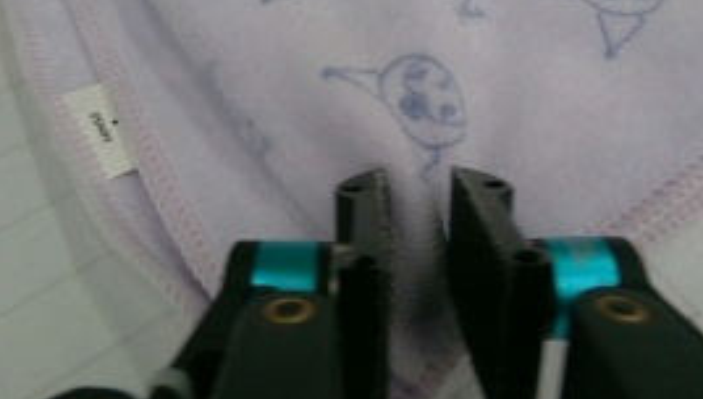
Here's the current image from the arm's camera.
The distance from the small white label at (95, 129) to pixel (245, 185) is 4 cm.
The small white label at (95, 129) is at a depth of 12 cm.
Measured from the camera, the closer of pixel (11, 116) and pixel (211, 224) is pixel (211, 224).
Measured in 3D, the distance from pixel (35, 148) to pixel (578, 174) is 12 cm.
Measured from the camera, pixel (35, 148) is 13 cm away.
